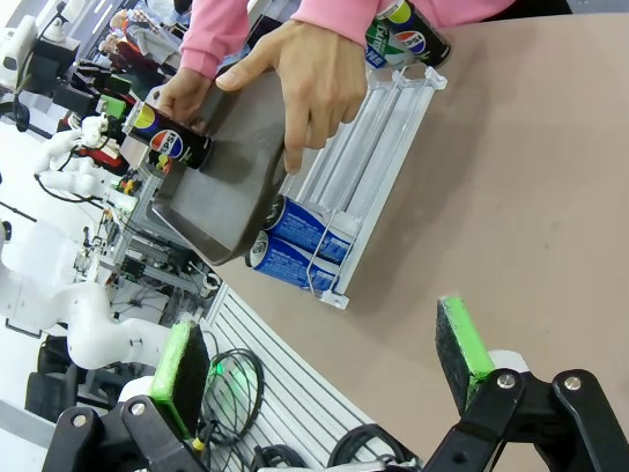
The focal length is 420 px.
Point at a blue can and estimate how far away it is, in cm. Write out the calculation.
Pixel: (276, 258)
Endpoints: (285, 280), (300, 248)
Apparent span = √((300 - 285)² + (280 - 248)²) = 35 px
Physical span ≈ 4.7 cm
Depth = focal length · physical span / apparent span = 420 · 4.7 / 35 = 56.4 cm
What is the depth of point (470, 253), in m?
0.473
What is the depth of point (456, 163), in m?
0.546
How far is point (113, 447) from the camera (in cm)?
8.1
